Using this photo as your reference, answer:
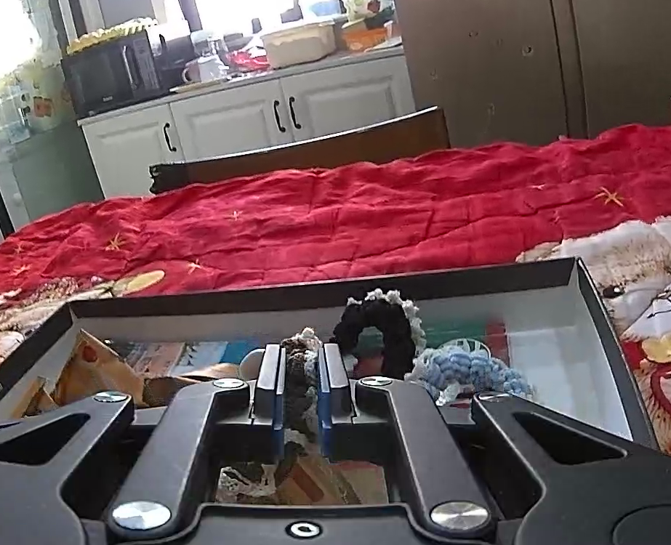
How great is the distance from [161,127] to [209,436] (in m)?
2.014

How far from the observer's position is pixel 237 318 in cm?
31.1

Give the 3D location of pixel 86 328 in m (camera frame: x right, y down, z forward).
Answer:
(-0.168, 0.041, 0.340)

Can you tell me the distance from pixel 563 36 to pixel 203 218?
1072 millimetres

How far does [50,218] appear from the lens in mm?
652

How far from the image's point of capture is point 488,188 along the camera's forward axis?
1.539ft

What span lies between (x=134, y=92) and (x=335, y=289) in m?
1.898

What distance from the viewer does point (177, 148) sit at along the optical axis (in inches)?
76.14

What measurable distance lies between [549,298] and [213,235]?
32.4cm

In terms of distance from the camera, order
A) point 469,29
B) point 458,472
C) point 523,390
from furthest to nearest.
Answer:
point 469,29 > point 523,390 > point 458,472

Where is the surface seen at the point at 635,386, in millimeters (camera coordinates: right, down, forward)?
(107, 42, 171)

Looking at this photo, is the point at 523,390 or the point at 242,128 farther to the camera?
the point at 242,128

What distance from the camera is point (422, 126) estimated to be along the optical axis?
28.21 inches

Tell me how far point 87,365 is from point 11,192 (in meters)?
1.962

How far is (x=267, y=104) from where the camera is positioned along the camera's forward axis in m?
1.784

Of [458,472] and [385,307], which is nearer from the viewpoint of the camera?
[458,472]

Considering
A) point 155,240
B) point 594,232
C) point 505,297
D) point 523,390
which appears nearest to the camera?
point 523,390

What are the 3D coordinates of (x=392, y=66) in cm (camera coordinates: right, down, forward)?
(18.6, -65.1, 163.3)

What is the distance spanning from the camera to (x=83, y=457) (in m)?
0.067

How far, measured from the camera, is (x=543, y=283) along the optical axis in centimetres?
26.5

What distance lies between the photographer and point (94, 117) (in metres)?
1.960

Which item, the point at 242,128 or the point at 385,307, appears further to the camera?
the point at 242,128

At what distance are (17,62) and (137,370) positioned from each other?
210.3 centimetres
